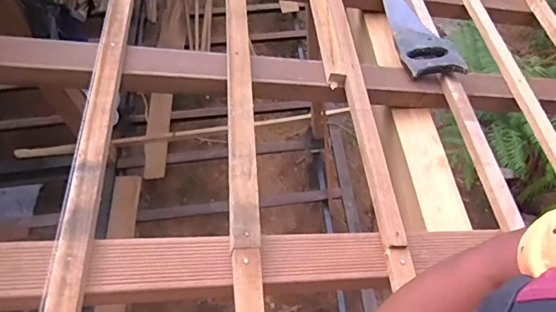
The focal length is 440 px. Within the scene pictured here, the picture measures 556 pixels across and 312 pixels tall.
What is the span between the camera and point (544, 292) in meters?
0.202

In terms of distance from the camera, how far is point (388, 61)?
3.075ft

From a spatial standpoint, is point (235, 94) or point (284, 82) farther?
point (284, 82)

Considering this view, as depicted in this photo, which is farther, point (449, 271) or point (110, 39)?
point (110, 39)

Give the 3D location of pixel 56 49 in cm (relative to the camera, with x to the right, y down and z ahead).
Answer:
(-35.8, -17.4, 76.6)

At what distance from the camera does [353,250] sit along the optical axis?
610 millimetres

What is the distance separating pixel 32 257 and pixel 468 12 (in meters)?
0.989

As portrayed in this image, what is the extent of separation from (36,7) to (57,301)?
7.628ft

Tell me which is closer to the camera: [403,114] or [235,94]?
[235,94]

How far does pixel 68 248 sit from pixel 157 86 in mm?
332

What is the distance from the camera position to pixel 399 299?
393mm

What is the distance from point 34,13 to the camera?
2.367m

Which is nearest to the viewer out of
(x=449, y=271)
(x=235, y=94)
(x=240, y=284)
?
(x=449, y=271)

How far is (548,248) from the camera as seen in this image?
295 mm

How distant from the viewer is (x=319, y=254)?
1.971ft

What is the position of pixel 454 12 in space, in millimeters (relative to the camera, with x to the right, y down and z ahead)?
(439, -355, 1051)

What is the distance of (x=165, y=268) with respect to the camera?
0.559 m

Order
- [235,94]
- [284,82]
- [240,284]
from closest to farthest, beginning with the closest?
[240,284], [235,94], [284,82]

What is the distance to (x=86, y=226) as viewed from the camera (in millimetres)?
558

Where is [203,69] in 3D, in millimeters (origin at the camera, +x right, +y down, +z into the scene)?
(-124, -149, 777)

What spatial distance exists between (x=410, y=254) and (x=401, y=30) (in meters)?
0.509

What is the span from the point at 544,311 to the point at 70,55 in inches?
30.61

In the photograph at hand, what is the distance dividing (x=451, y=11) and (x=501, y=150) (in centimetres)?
109.7
